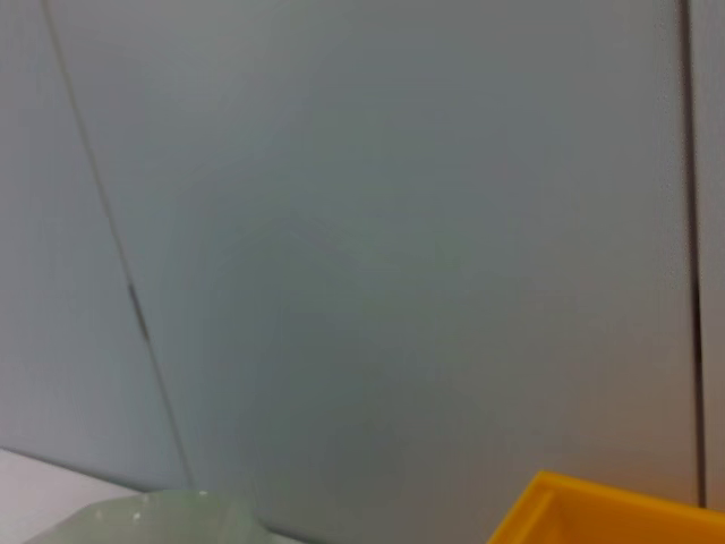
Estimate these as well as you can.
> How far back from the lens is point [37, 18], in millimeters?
478 millimeters
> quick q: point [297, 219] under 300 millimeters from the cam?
No
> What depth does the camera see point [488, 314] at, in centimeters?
38.1 centimeters
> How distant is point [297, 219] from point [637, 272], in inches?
7.9 inches
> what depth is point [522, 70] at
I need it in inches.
12.8 inches
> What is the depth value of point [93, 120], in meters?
0.486 meters
